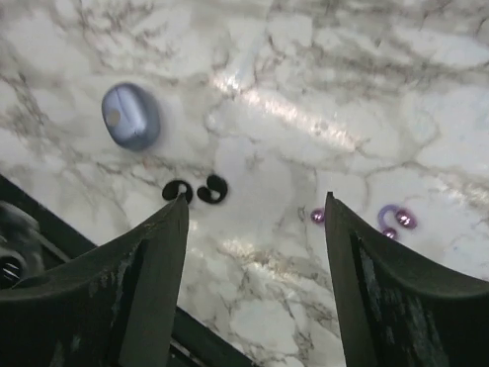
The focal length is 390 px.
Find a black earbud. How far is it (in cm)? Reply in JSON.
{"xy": [216, 185], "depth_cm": 32.9}
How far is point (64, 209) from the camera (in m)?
0.380
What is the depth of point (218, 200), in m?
0.331
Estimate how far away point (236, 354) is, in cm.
31.7
